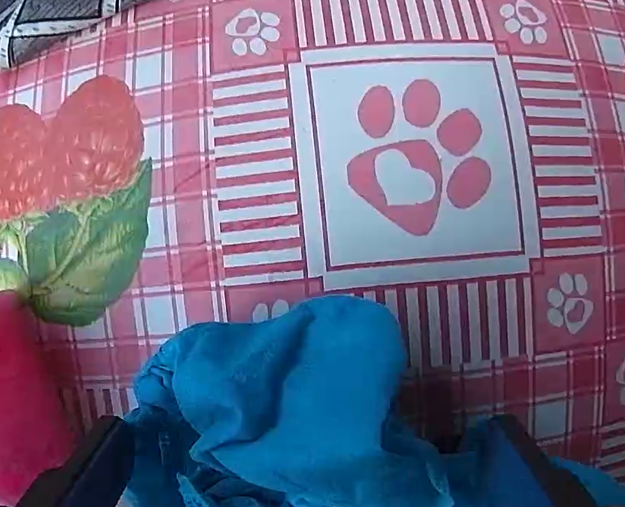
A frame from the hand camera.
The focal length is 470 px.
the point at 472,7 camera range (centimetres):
14.0
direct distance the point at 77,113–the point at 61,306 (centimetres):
6.7
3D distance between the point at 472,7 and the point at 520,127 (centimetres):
4.7
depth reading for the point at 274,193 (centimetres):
13.8
